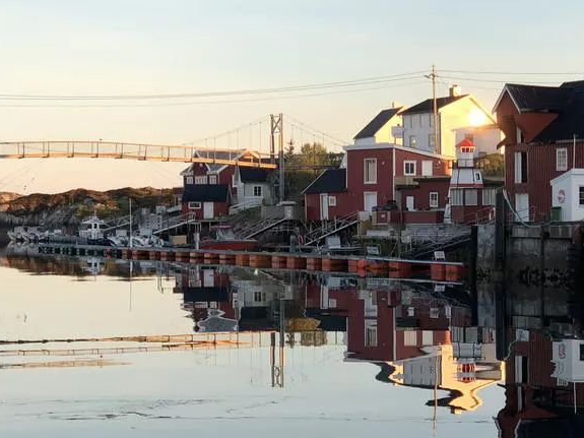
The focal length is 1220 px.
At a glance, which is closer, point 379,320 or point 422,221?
point 379,320

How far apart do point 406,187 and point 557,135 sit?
1612 centimetres

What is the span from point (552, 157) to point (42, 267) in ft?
124

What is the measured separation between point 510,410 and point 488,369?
5.14 m

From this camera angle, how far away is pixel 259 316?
124 ft

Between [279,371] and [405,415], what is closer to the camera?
[405,415]

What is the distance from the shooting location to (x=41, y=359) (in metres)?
26.4

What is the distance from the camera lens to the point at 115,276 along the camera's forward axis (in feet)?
214

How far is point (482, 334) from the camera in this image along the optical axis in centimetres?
3072

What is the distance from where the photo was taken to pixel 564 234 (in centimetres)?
4629

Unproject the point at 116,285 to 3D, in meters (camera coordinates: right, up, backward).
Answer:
(-8.12, -3.06, -57.03)

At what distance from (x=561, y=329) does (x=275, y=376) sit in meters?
11.5

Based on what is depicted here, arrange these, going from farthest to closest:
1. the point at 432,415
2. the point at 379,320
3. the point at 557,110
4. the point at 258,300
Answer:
1. the point at 557,110
2. the point at 258,300
3. the point at 379,320
4. the point at 432,415

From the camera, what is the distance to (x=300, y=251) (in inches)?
2970

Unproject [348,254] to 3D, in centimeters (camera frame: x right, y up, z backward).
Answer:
(325, -203, -6937)

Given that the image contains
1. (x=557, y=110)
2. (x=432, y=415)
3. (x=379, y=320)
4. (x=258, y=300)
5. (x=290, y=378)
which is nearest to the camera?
(x=432, y=415)

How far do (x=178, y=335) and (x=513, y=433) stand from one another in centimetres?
1549

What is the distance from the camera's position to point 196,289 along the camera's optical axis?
52819mm

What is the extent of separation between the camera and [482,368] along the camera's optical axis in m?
24.3

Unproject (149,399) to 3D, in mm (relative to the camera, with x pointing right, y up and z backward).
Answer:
(-2306, -2943, -19990)

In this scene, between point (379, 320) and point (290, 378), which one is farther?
point (379, 320)

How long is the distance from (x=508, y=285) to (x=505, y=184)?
43.7ft

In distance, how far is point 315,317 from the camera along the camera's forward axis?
121 feet
